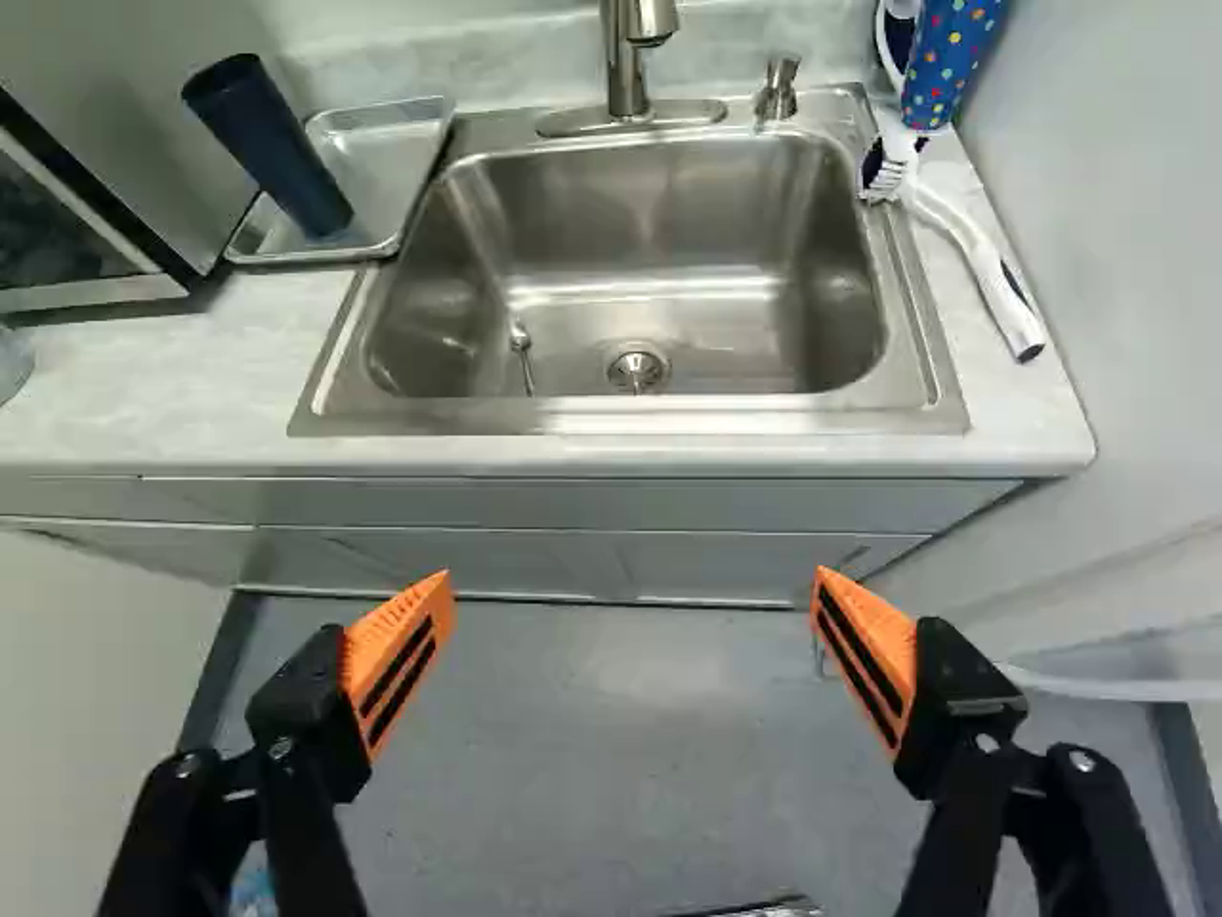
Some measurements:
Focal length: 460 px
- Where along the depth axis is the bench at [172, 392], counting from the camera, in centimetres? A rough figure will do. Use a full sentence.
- The bench at [172, 392] has a depth from the camera of 50 centimetres.
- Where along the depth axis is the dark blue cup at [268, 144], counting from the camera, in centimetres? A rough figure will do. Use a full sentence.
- The dark blue cup at [268, 144] has a depth from the camera of 48 centimetres.
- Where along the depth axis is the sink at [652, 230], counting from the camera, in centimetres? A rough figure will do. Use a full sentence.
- The sink at [652, 230] has a depth from the camera of 71 centimetres.
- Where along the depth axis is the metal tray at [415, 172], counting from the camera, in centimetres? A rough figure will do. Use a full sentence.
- The metal tray at [415, 172] has a depth from the camera of 62 centimetres.
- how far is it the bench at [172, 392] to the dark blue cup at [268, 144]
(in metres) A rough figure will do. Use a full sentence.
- Measured point to point, the bench at [172, 392] and the dark blue cup at [268, 144] are 0.29 metres apart.
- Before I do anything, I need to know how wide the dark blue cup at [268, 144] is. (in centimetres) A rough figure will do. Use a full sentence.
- The breadth of the dark blue cup at [268, 144] is about 8 centimetres.
